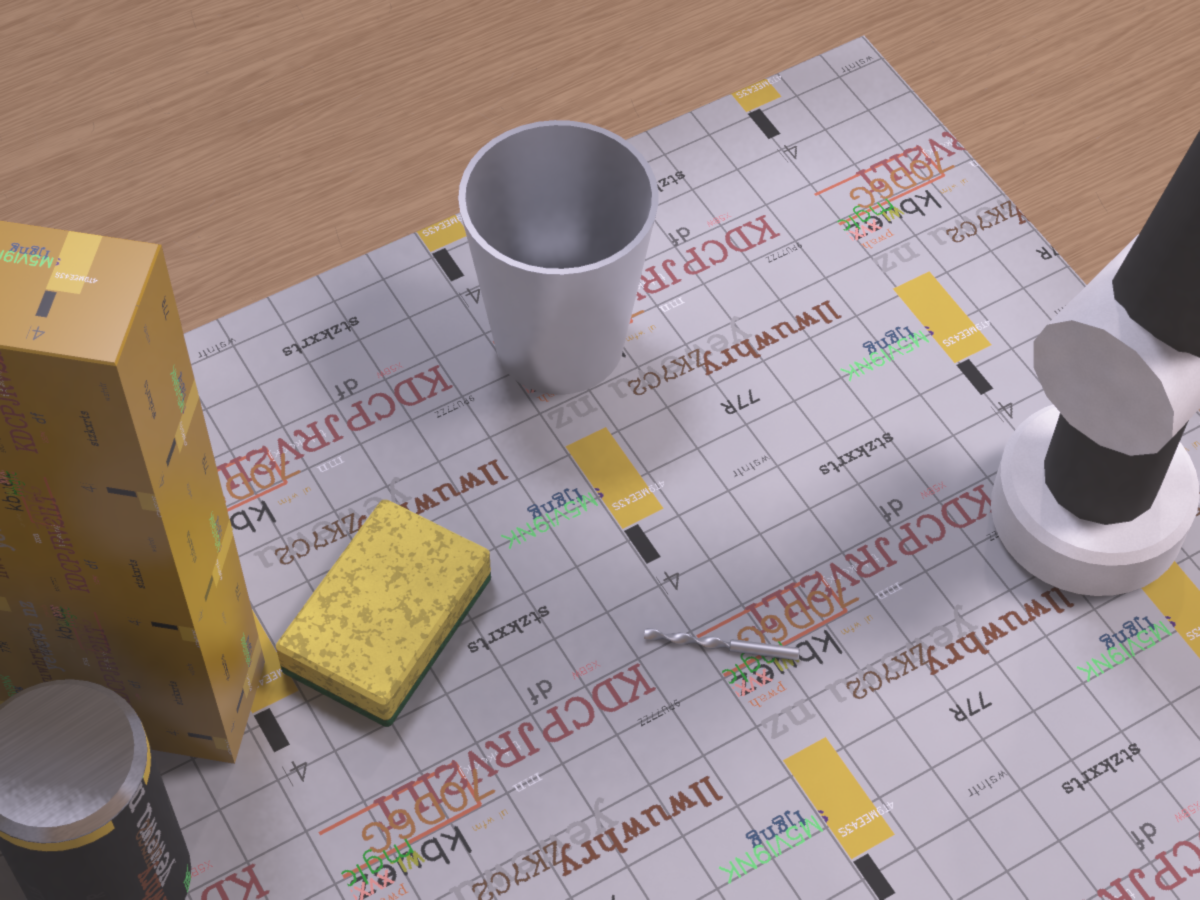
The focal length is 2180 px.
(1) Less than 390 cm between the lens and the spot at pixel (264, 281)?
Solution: Yes.
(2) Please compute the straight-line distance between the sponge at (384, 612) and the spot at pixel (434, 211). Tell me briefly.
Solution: My estimate is 104.9 cm.
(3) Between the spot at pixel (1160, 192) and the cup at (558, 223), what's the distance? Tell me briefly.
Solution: About 108.7 cm.
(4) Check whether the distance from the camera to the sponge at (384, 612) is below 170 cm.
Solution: Yes.
